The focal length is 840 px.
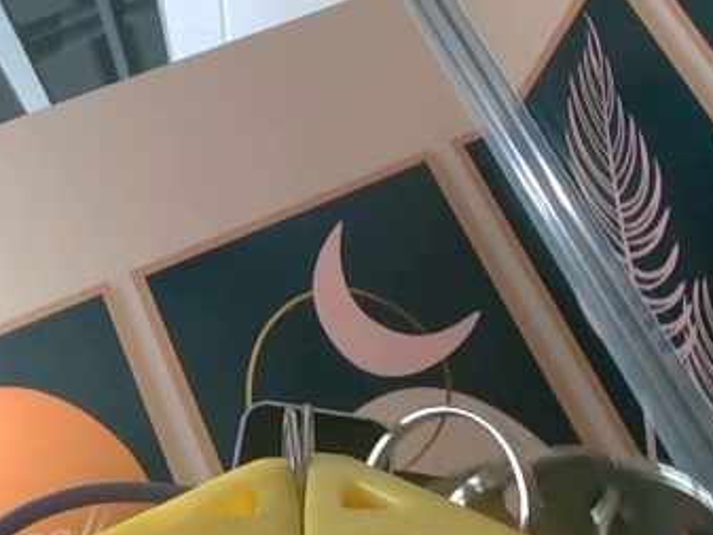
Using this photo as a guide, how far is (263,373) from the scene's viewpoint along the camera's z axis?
2.565ft

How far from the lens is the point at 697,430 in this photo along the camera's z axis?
2.581ft

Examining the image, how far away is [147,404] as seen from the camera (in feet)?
2.49

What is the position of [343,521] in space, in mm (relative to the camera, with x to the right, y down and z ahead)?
(-1, 22, 76)

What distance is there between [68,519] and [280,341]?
24.1cm

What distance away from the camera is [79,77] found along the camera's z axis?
9.976 feet

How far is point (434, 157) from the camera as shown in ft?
2.83

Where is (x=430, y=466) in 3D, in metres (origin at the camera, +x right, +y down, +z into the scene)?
(0.065, 0.177, 0.777)

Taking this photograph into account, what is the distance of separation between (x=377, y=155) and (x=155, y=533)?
796 millimetres

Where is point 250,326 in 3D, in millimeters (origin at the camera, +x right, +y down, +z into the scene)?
(-101, 55, 792)

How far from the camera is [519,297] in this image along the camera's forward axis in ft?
2.73

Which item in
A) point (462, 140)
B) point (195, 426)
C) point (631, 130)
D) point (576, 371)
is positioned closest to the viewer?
point (631, 130)

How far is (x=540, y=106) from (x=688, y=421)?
1.048ft

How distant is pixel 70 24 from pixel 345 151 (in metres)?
2.45

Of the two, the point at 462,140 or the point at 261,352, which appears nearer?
the point at 261,352

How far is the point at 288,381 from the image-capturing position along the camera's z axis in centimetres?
78.2

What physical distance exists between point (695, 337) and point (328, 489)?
738mm

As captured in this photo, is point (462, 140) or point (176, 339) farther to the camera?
point (462, 140)

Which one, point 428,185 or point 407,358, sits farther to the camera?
point 428,185

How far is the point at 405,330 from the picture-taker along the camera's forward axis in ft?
2.65

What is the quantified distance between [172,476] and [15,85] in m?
2.18

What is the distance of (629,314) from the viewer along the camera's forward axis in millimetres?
812

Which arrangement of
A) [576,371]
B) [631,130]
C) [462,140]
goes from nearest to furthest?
[631,130], [576,371], [462,140]
